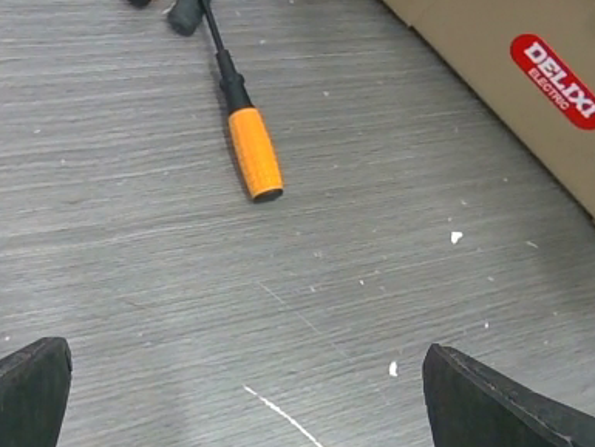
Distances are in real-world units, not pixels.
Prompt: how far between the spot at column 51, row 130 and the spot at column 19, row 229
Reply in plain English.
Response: approx 6 centimetres

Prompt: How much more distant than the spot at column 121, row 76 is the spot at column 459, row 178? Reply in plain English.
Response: The spot at column 459, row 178 sits 7 centimetres further back.

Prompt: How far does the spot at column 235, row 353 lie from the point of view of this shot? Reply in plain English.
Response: Its depth is about 34 centimetres.

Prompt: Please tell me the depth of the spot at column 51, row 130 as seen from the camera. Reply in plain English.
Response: I'd say 34 centimetres.

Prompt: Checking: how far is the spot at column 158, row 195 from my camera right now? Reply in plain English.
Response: I'd say 35 centimetres.

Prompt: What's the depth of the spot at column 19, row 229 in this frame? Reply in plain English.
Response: The depth is 31 centimetres.

